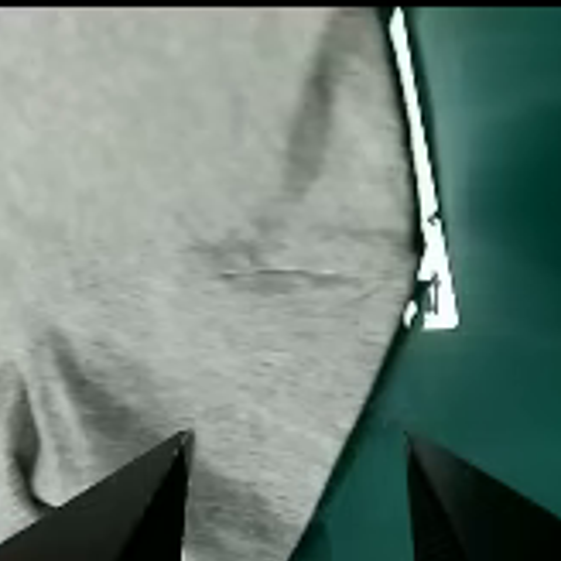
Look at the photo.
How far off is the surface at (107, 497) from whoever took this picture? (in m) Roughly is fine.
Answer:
Maybe 0.13 m.
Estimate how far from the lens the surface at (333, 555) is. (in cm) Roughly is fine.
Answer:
Close to 30 cm.
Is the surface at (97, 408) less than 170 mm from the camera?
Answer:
no
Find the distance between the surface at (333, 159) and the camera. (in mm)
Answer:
Roughly 240 mm.
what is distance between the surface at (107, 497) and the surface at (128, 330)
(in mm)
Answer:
Just about 172 mm.
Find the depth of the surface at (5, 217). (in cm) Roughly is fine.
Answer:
I'd estimate 30 cm.
